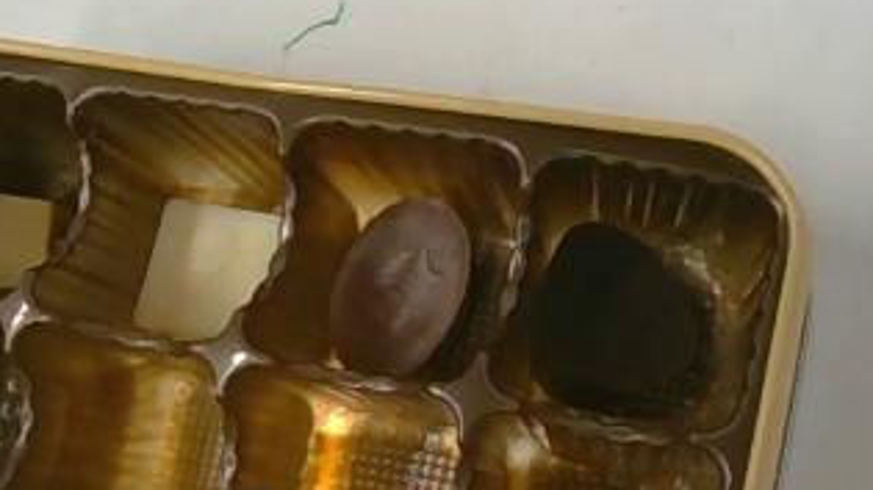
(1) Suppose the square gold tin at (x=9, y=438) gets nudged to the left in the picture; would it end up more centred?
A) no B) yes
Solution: A) no
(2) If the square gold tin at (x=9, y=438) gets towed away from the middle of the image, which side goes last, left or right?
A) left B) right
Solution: B) right
